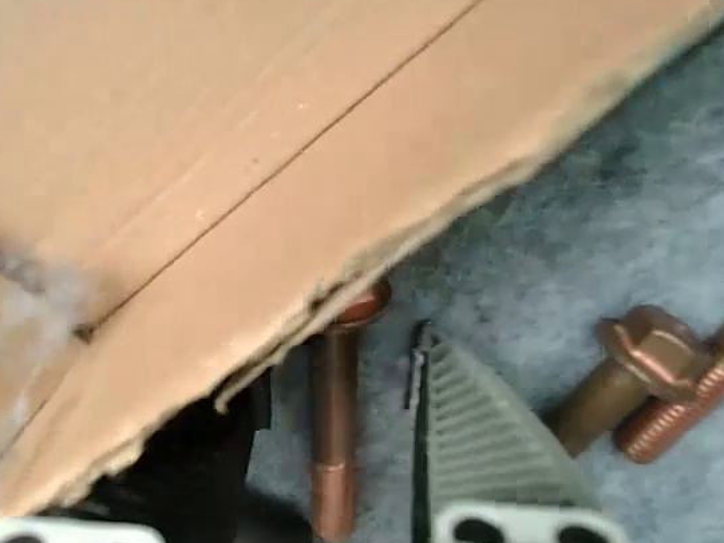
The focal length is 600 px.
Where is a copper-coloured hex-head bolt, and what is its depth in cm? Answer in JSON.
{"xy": [657, 359], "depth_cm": 10.4}
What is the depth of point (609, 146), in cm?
10.3
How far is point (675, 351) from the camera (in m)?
0.103
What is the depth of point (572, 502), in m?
0.082
